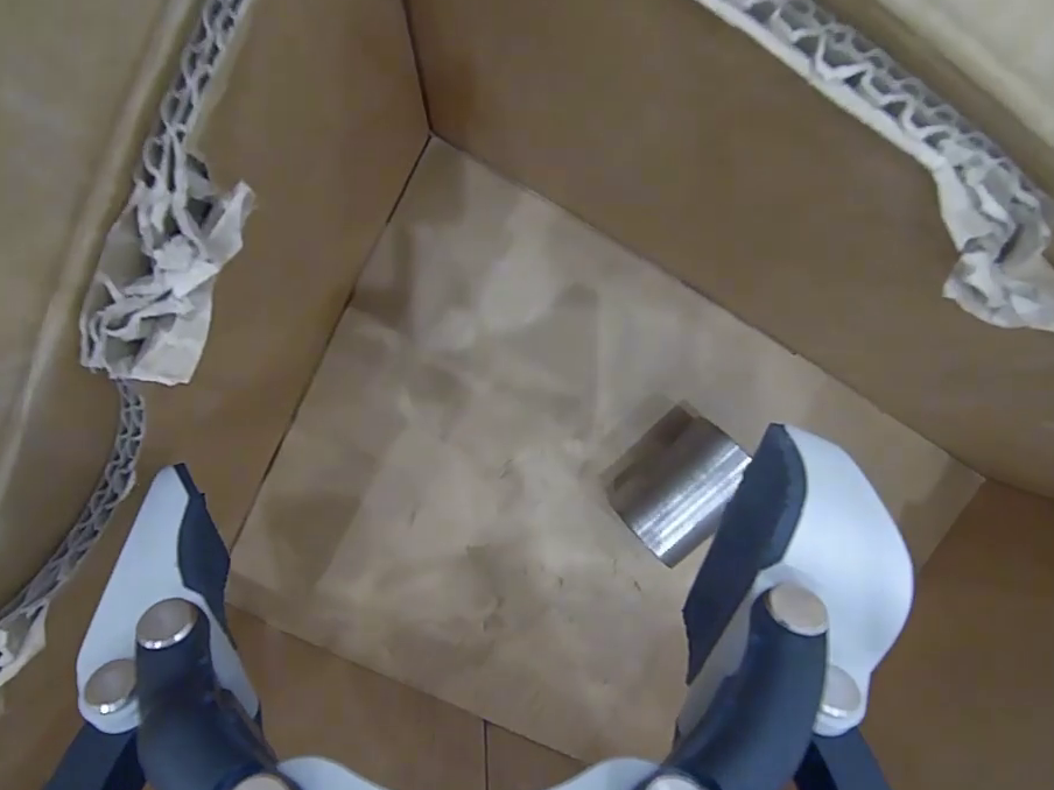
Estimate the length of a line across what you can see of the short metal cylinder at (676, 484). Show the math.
Real size ≈ 5.3 cm
Edges: (631, 531), (727, 434)
Size in pixels = sqrt((727 - 631)^2 + (531 - 434)^2) = 136 px
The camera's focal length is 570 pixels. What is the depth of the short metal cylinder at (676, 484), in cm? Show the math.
Distance from the camera = focal length * real size / size in pixels = 570 * 5.3 / 136 = 22.2 cm
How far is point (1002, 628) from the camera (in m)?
0.221
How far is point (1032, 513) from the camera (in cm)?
23.2
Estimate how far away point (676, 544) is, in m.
0.220
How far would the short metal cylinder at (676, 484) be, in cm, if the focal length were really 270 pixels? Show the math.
Distance from the camera = focal length * real size / size in pixels = 270 * 5.3 / 136 = 10.5 cm
